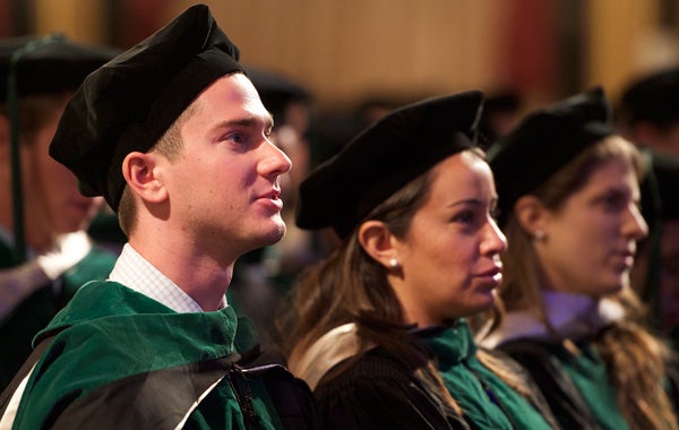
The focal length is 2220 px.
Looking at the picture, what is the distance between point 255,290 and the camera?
906 centimetres

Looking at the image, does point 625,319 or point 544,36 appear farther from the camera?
point 544,36

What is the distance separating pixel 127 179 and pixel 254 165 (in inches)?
9.4

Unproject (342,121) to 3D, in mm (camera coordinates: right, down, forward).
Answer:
(20, -675, 16021)

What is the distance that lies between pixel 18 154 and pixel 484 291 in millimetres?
1339

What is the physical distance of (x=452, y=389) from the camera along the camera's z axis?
16.9 feet

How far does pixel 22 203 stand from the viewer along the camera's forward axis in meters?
5.87

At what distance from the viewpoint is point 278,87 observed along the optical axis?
974 cm

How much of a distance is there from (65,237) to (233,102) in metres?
2.16

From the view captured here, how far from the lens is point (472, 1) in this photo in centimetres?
1851

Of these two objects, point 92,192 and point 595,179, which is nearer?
point 92,192

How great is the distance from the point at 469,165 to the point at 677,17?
13341mm

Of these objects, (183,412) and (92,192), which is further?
(92,192)

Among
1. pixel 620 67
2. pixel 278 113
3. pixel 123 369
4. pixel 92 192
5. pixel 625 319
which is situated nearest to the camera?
pixel 123 369

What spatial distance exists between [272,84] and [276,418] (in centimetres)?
553

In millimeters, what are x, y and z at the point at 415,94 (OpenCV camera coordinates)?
(607, -958, 17610)

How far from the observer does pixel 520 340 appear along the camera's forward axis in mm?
6361

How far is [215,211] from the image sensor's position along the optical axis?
4.11 meters

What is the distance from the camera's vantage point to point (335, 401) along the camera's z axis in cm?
483

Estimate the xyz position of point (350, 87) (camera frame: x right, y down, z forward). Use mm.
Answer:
(89, -1053, 18335)

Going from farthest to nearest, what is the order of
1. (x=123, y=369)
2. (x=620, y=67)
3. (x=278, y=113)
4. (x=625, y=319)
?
(x=620, y=67)
(x=278, y=113)
(x=625, y=319)
(x=123, y=369)

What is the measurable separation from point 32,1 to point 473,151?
11122mm

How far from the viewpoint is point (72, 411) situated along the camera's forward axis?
3.67m
